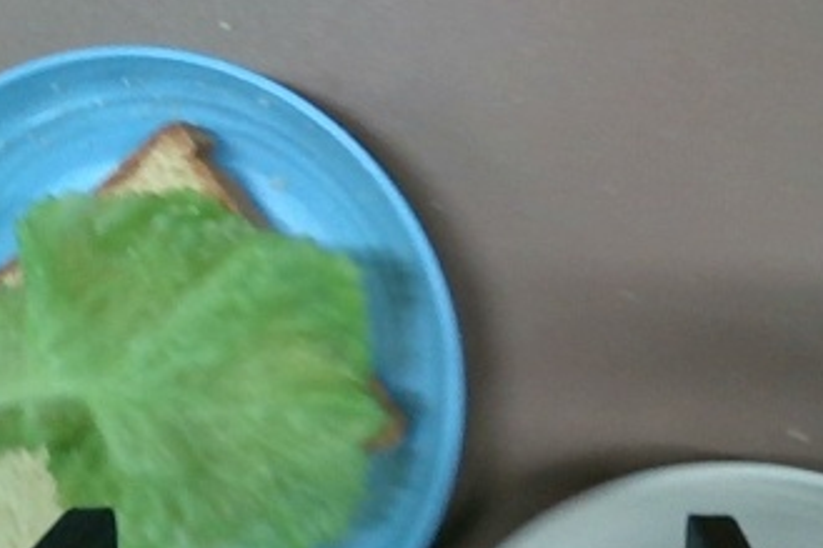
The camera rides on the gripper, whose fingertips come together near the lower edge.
in gripper-cam coordinates, is the plate at (x=43, y=131) an up move or a down move?
up
Is the gripper going to be short of the plate at (x=43, y=131) even after moving 30 cm in the direction it points? Reply YES or NO.
NO
gripper to the plate at (x=43, y=131): go left or go right?
left
How far the fingers are from the lettuce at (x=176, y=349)?
roughly 12.7 cm
